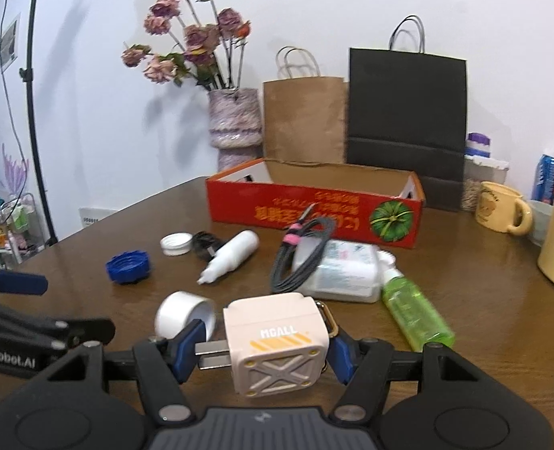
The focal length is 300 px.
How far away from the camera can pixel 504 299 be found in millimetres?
267

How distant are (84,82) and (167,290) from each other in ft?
3.827

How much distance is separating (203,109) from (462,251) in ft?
2.517

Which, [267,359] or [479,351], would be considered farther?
[479,351]

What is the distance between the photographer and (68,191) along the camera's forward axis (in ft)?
4.000

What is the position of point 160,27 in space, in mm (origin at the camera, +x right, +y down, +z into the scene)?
(-283, -510, 590)

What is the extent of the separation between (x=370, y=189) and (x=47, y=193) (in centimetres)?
164.8

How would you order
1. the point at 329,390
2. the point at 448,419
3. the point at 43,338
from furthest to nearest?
1. the point at 329,390
2. the point at 43,338
3. the point at 448,419

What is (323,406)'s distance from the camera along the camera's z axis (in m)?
0.168

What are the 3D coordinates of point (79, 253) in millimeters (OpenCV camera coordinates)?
(-312, 38, 397)

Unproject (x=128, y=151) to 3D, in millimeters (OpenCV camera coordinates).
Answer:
(-543, -286, 988)

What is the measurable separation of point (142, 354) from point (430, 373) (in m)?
0.084

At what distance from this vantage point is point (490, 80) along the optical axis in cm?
52.2

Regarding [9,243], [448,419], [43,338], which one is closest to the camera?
[448,419]

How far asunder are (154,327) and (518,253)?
532mm

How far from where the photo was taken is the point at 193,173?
0.919 m

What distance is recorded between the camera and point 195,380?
19.0cm

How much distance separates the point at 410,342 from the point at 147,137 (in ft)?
3.280

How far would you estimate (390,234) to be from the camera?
393 mm

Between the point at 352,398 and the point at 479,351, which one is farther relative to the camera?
the point at 479,351

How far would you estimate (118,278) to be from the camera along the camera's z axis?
11.89 inches

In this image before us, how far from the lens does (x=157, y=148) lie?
93.9cm

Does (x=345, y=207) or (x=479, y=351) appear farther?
(x=345, y=207)
